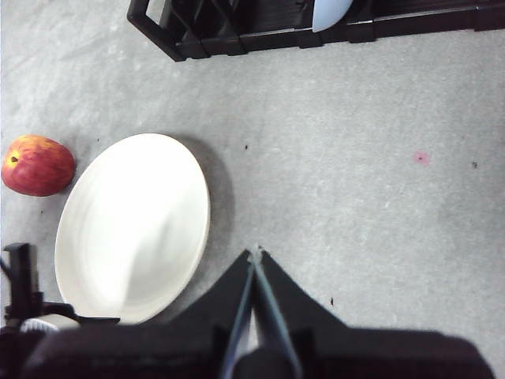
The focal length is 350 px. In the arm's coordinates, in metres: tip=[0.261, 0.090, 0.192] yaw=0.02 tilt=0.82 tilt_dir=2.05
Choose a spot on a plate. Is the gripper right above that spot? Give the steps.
Plate: at (135, 225)
Spot straight below the gripper: (357, 299)
Gap right in the picture: about -0.232 m
Gap up in the picture: about 0.081 m
Picture right, in the arm's axes = (cos(yaw), sin(yaw)) = (cos(0.02), sin(0.02)) = (1.000, 0.020)
Picture up, in the arm's axes = (-sin(yaw), cos(yaw)) = (-0.020, 1.000)
Move = gap right * picture right + gap up * picture up = -0.232 * (1.000, 0.020) + 0.081 * (-0.020, 1.000) = (-0.234, 0.076) m
New position = tip + move = (0.261, 0.090) + (-0.234, 0.076) = (0.027, 0.166) m
Length of the move = sqrt((-0.234)^2 + 0.076^2) = 0.246 m
Lined up (within 0.02 m)? 0.246 >= 0.02, so no
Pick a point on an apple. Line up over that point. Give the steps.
Apple: at (35, 164)
Spot straight below the gripper: (357, 299)
Gap right in the picture: about -0.334 m
Gap up in the picture: about 0.148 m
Picture right, in the arm's axes = (cos(yaw), sin(yaw)) = (cos(0.02), sin(0.02)) = (1.000, 0.020)
Picture up, in the arm's axes = (-sin(yaw), cos(yaw)) = (-0.020, 1.000)
Move = gap right * picture right + gap up * picture up = -0.334 * (1.000, 0.020) + 0.148 * (-0.020, 1.000) = (-0.337, 0.141) m
New position = tip + move = (0.261, 0.090) + (-0.337, 0.141) = (-0.076, 0.231) m
Length of the move = sqrt((-0.337)^2 + 0.141^2) = 0.365 m
Lined up before the move (within 0.02 m)? 0.365 >= 0.02, so no
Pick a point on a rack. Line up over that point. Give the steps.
Rack: at (261, 28)
Spot straight below the gripper: (357, 299)
Gap right in the picture: about -0.069 m
Gap up in the picture: about 0.265 m
Picture right, in the arm's axes = (cos(yaw), sin(yaw)) = (cos(0.02), sin(0.02)) = (1.000, 0.020)
Picture up, in the arm's axes = (-sin(yaw), cos(yaw)) = (-0.020, 1.000)
Move = gap right * picture right + gap up * picture up = -0.069 * (1.000, 0.020) + 0.265 * (-0.020, 1.000) = (-0.074, 0.264) m
New position = tip + move = (0.261, 0.090) + (-0.074, 0.264) = (0.187, 0.354) m
Length of the move = sqrt((-0.074)^2 + 0.264^2) = 0.274 m
Lined up before the move (within 0.02 m)? 0.274 >= 0.02, so no
